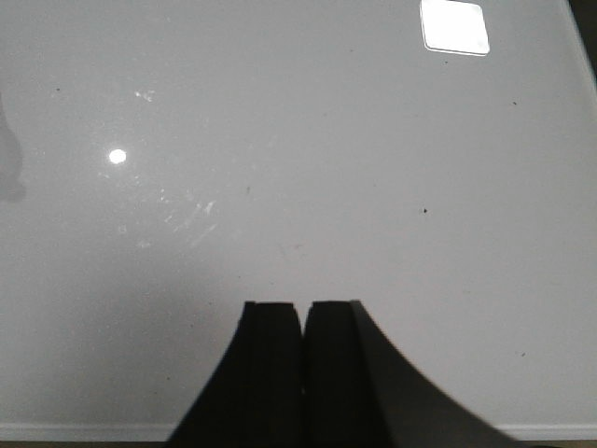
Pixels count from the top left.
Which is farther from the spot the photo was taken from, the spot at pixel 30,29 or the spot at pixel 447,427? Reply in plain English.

Out of the spot at pixel 30,29 and the spot at pixel 447,427, the one further from the camera is the spot at pixel 30,29.

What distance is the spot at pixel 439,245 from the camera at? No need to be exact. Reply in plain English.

The spot at pixel 439,245 has a depth from the camera of 380 mm.

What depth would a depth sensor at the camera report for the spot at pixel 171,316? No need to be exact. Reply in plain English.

The spot at pixel 171,316 has a depth from the camera of 327 mm.

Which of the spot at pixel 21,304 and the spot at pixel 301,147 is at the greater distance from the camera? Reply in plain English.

For the spot at pixel 21,304 versus the spot at pixel 301,147, the deeper object is the spot at pixel 301,147.

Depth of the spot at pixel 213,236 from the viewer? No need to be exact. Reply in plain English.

From the lens, the spot at pixel 213,236 is about 356 mm away.

